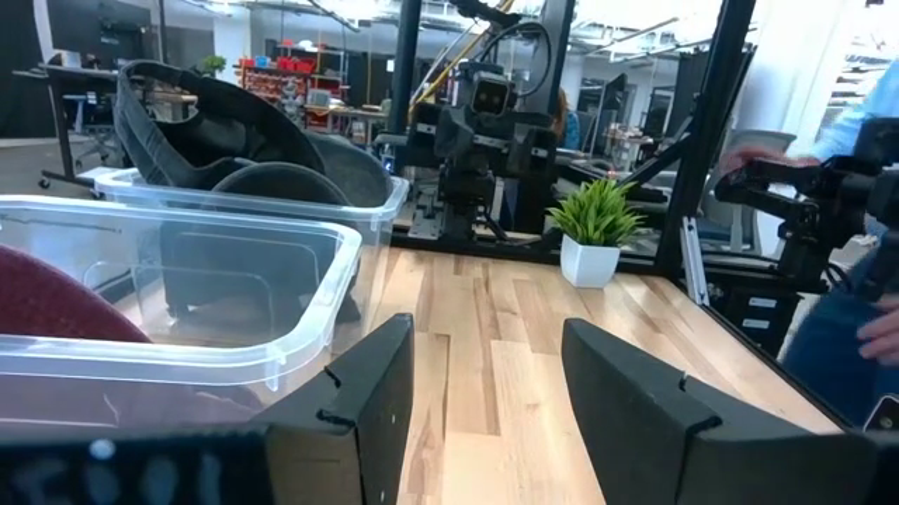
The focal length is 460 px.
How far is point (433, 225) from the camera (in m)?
0.789
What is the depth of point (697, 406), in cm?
6.5
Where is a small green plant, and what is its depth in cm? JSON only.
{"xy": [594, 218], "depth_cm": 65.0}
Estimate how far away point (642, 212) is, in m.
0.775
